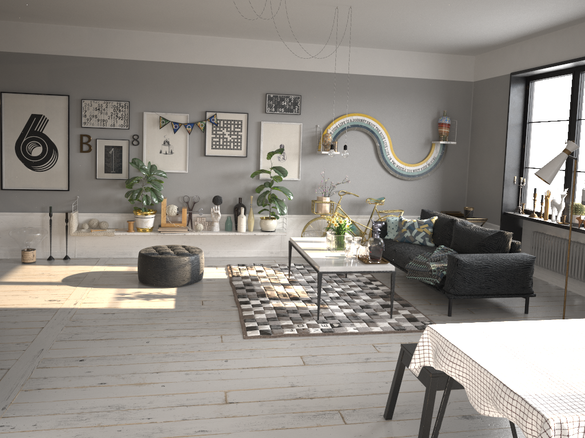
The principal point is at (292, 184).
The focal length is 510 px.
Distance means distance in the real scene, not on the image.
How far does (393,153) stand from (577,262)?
108 inches

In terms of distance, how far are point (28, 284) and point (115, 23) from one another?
10.6 ft

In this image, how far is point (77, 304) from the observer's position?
15.7ft

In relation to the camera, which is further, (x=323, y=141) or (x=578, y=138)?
(x=323, y=141)

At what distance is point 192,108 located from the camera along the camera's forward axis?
22.3 feet

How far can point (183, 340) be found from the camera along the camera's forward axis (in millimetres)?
4017

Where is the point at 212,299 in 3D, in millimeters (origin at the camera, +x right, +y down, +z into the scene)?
(-807, 1160, 5080)

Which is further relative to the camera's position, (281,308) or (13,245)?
(13,245)

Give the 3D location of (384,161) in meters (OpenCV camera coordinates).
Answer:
(1.34, -0.34, 7.34)

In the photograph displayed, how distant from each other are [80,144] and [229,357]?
406cm

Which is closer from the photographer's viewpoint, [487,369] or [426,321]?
[487,369]

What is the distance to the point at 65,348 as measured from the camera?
12.4 ft

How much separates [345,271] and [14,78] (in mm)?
4859

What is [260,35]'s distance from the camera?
6.62 metres

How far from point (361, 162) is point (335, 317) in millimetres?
3163

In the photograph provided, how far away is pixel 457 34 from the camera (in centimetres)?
616

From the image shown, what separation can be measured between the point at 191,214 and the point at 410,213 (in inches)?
126

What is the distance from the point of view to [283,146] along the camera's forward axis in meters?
7.05

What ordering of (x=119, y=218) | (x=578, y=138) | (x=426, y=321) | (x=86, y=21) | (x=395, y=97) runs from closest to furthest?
(x=426, y=321) → (x=578, y=138) → (x=86, y=21) → (x=119, y=218) → (x=395, y=97)

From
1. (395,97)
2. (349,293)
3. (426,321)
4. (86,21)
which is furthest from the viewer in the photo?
(395,97)

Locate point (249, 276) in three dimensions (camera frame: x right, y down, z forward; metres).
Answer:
(-0.50, 1.08, 5.91)

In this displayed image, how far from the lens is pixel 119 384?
3248 millimetres

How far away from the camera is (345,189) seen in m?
7.30
